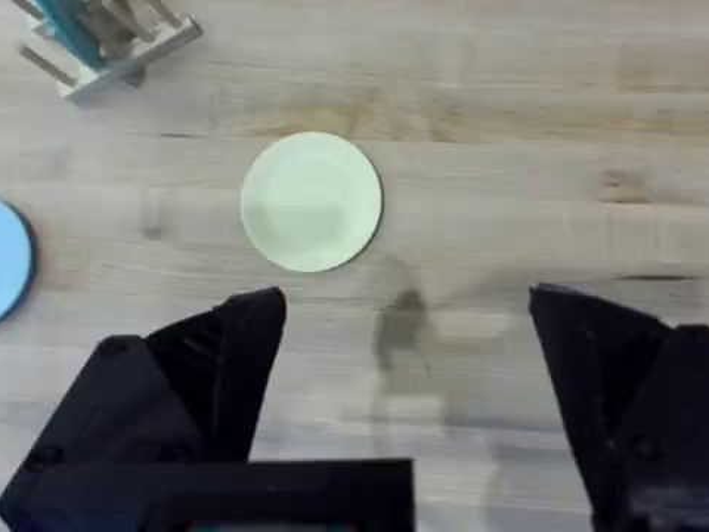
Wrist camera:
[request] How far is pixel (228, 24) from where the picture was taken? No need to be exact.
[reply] about 0.47 m
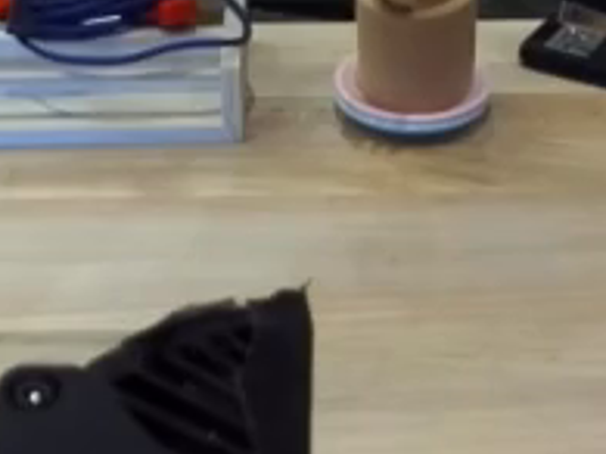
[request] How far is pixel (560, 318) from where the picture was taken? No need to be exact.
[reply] about 0.45 m
